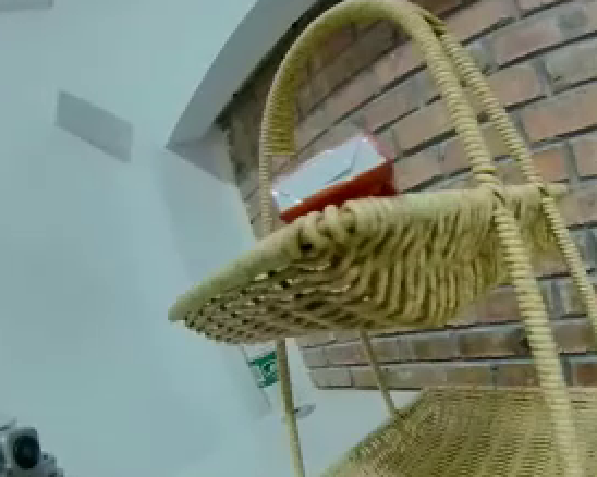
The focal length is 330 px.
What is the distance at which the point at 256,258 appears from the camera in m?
0.09

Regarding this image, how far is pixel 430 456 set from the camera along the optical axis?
0.766 feet

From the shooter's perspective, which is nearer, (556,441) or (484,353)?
(556,441)

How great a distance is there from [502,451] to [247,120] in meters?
0.86

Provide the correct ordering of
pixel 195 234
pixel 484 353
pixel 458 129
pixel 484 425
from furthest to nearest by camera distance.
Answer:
pixel 195 234 → pixel 484 353 → pixel 484 425 → pixel 458 129

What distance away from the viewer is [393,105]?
0.55 m

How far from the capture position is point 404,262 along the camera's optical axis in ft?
0.26

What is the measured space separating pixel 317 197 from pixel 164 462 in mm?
861

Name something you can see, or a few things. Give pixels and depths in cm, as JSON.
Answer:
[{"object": "wicker basket", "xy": [486, 462], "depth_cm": 19.0}]

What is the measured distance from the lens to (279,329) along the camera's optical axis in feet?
0.45

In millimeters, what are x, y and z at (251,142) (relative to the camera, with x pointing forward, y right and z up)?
(863, -114, 230)

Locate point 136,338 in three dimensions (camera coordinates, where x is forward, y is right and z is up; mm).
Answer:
(750, -384, -203)

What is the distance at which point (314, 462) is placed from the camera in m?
0.34

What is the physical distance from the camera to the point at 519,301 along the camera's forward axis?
8.8 centimetres

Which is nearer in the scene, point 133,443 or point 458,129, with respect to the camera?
point 458,129

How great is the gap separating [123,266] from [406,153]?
656 millimetres

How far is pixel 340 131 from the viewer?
640mm

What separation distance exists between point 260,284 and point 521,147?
0.420 feet
